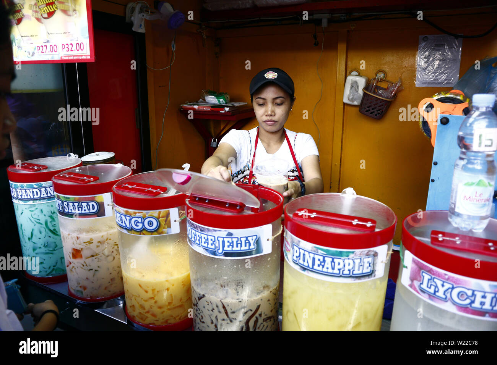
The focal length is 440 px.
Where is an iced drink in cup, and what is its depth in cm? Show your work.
Location: (273, 175)
Opposite edges: (261, 162), (288, 200)
Apparent size = √((288 − 261)² + (200 − 162)²) = 47 px
Actual size ≈ 14.2 cm
Distance from the camera = focal length × actual size / apparent size = 440 × 14.2 / 47 = 132.9 cm
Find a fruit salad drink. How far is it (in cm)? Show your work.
Location: (90, 230)
Opposite edges: (86, 166), (95, 301)
Apparent size = √((95 − 86)² + (301 − 166)²) = 135 px
Actual size ≈ 36.9 cm
Distance from the camera = focal length × actual size / apparent size = 440 × 36.9 / 135 = 120.3 cm
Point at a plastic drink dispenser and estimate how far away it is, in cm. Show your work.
Location: (230, 252)
Opposite edges: (215, 179), (247, 330)
Apparent size = √((247 − 215)² + (330 − 179)²) = 154 px
Actual size ≈ 34.0 cm
Distance from the camera = focal length × actual size / apparent size = 440 × 34.0 / 154 = 97.1 cm
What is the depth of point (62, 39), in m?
1.34
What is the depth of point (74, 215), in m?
1.15
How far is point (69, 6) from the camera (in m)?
1.32
